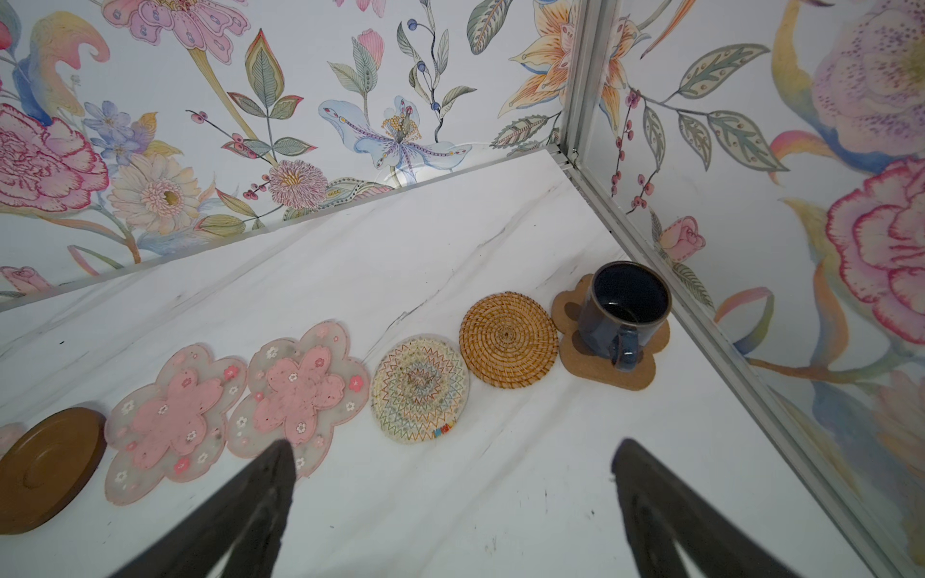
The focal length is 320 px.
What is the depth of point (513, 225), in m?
0.456
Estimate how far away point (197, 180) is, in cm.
48.4
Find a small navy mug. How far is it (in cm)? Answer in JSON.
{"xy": [627, 305], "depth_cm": 31.9}
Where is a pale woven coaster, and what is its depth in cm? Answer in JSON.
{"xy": [419, 398], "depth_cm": 33.2}
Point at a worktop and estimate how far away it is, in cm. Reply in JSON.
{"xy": [451, 240], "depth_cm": 45.6}
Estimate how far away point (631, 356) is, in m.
0.259
